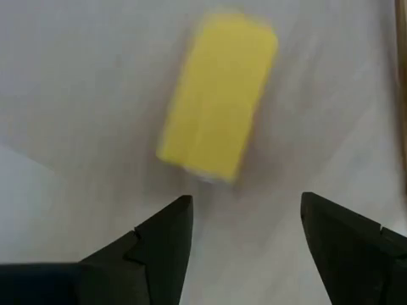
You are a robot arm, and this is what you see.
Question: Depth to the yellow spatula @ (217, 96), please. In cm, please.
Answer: Close to 9.9 centimeters.

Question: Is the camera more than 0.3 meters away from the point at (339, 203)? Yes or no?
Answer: No.

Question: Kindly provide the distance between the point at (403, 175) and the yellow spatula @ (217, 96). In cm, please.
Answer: Just about 9.9 centimeters.

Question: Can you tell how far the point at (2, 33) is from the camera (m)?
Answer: That's 0.092 meters.

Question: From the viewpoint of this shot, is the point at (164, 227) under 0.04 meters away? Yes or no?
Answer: No.

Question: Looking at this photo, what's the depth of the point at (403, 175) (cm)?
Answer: That's 12.5 centimeters.

